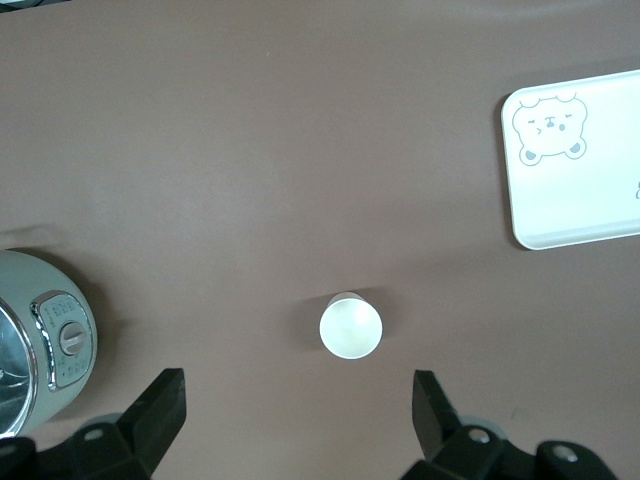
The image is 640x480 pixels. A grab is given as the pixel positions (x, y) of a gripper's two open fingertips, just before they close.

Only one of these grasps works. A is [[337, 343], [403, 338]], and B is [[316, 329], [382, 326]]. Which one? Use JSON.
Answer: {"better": "B", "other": "finger_hits_object"}

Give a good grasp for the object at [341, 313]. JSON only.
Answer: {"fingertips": [[315, 328], [383, 315]]}

